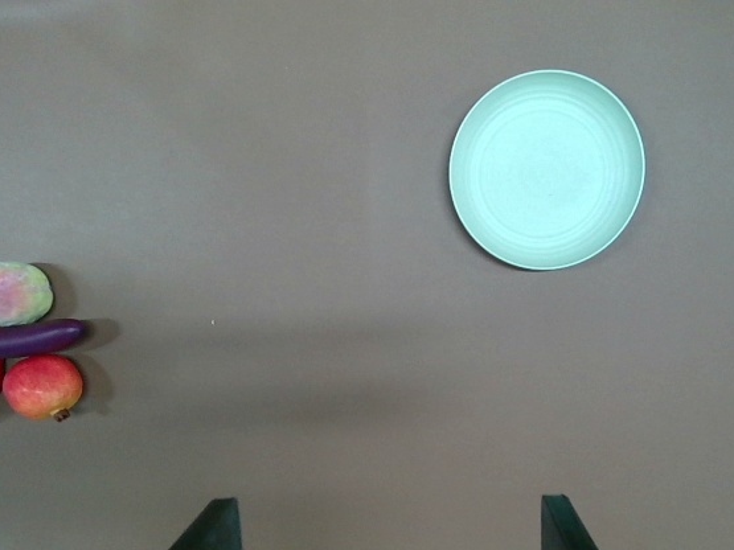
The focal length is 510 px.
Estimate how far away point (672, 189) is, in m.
0.603
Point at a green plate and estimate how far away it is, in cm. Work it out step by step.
Pixel: (548, 168)
Opposite edges: (546, 70), (546, 270)
Apparent size = 270 - 70 = 200 px
Real size ~ 22.8 cm
Depth = focal length * real size / apparent size = 510 * 22.8 / 200 = 58.1 cm
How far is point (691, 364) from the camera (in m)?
0.632
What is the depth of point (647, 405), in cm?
64.2
